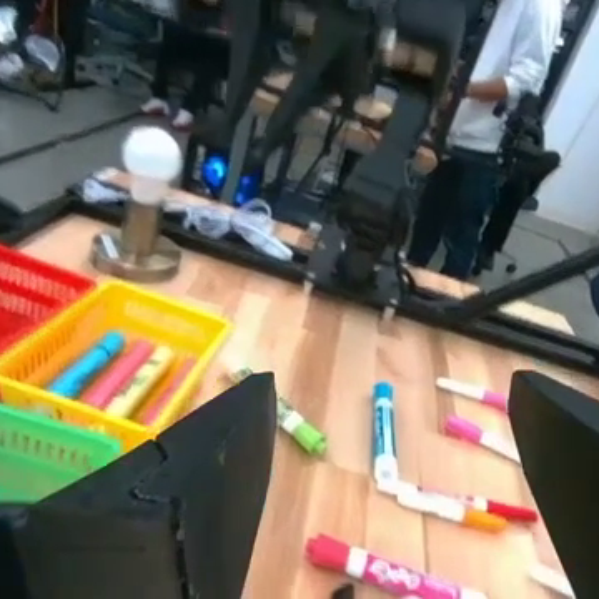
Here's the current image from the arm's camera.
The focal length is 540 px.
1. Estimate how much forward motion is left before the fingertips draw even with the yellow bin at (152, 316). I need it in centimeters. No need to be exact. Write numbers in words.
thirty-four centimetres
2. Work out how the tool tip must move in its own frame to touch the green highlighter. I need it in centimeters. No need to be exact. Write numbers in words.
left by five centimetres, down by nineteen centimetres, forward by twenty-eight centimetres
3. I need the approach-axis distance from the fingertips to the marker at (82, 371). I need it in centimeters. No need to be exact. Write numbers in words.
twenty-seven centimetres
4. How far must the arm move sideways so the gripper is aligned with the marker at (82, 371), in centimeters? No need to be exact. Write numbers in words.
left by twenty-two centimetres
